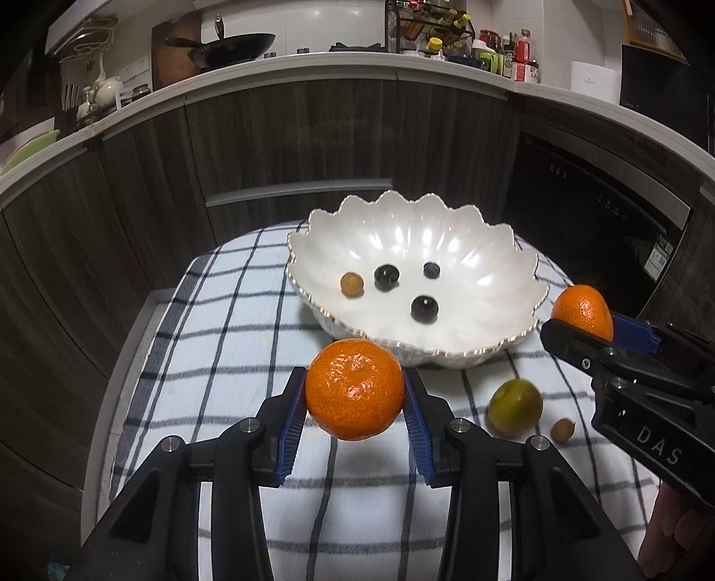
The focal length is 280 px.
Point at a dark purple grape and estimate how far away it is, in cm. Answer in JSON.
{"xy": [423, 309], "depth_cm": 26.9}
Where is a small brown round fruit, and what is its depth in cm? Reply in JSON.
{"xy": [351, 283], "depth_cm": 29.4}
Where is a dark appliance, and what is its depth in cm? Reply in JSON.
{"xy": [574, 206], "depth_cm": 48.0}
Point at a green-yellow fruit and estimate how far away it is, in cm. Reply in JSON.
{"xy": [517, 402], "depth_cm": 17.1}
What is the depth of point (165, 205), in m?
0.69
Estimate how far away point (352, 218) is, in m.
0.36
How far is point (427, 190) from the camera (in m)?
0.78
